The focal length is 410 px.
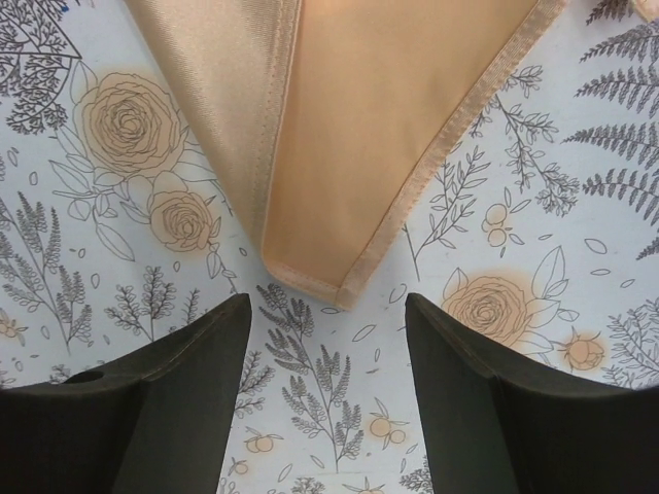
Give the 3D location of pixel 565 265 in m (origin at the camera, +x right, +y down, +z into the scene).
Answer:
(0.107, 0.006, 0.181)

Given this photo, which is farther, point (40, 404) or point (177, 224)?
point (177, 224)

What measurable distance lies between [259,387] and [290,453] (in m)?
0.043

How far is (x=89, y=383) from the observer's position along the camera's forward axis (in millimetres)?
68

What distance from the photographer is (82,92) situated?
0.152 metres

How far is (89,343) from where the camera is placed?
0.608 feet

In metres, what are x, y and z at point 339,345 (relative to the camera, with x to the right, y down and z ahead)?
(0.004, 0.044, 0.190)

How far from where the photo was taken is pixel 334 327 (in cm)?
18.7

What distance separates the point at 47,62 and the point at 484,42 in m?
0.163

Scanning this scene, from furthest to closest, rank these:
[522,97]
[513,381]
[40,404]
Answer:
1. [522,97]
2. [513,381]
3. [40,404]

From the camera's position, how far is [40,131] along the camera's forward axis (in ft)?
0.512

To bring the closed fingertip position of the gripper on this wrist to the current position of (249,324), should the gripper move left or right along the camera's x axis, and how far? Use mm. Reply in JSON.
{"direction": "left", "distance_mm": 28}

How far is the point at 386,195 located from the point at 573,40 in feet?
0.299

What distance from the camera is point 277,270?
177 millimetres

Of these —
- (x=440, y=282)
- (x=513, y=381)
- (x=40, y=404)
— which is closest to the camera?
(x=40, y=404)

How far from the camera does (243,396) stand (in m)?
0.197

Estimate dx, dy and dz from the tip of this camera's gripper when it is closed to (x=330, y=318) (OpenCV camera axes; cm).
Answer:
(0.1, 1.2, 3.6)

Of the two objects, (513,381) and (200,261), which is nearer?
(513,381)

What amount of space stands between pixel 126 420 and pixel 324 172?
12.3 cm

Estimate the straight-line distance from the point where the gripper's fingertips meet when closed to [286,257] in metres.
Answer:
0.035

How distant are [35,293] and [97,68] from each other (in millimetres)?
101

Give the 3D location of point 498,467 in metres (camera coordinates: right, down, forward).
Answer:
(0.028, 0.036, 0.067)

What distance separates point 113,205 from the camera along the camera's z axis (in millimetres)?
166

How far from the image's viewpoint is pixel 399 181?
0.548 ft

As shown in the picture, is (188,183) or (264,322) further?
(264,322)

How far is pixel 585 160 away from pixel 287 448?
0.194 meters

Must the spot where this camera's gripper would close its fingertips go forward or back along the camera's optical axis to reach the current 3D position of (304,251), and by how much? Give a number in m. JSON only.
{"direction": "forward", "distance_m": 0.026}
